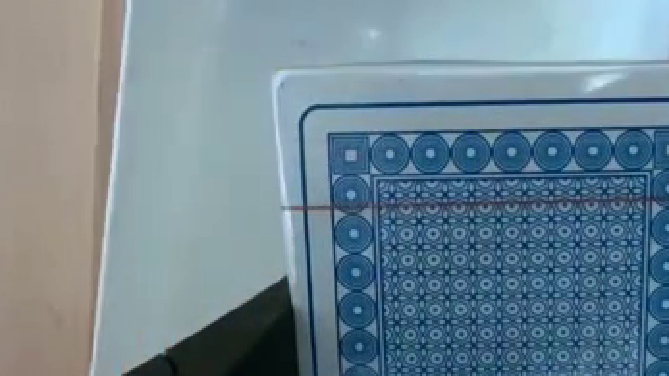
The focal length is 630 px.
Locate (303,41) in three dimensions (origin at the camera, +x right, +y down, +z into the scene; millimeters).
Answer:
(-9, -49, 213)

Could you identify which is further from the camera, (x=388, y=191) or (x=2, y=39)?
(x=2, y=39)

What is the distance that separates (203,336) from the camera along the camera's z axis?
8.5 centimetres

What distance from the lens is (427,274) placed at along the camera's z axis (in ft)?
0.28

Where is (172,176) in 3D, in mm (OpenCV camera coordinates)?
(-52, -4, 219)

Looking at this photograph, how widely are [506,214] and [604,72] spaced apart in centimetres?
2.3

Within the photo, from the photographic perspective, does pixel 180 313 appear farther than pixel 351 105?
Yes

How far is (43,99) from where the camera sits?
22.6cm

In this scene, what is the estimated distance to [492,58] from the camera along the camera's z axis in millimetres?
214

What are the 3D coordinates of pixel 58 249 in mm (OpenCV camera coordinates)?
(-91, 21, 231)

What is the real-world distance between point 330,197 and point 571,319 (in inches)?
1.47

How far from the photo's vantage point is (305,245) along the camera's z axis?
0.287 ft

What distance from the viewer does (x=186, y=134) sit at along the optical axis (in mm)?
217

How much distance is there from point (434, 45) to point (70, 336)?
0.16m

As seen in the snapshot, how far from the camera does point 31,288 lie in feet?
0.76

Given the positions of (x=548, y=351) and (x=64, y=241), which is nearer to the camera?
(x=548, y=351)

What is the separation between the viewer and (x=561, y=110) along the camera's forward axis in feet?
0.25

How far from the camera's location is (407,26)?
0.695 feet

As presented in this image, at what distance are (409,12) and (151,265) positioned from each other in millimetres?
120

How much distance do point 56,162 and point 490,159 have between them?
0.18 meters

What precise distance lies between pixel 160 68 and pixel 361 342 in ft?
0.50
